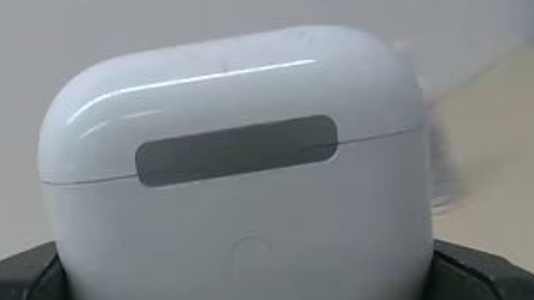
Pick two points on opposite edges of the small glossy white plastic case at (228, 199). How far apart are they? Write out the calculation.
True size ≈ 4.8 cm
Endpoints: (53, 226), (427, 169)
Size in pixels = √((427 - 53)² + (226 - 169)²) = 378 px
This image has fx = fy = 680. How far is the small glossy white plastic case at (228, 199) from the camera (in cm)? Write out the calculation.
Distance from the camera = focal length × true size / size in pixels = 680 × 4.8 / 378 = 8.6 cm
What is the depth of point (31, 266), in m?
0.088
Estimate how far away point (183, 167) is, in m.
0.082
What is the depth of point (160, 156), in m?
0.082
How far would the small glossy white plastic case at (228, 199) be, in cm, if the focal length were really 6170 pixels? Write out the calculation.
Distance from the camera = focal length × true size / size in pixels = 6170 × 4.8 / 378 = 78.3 cm
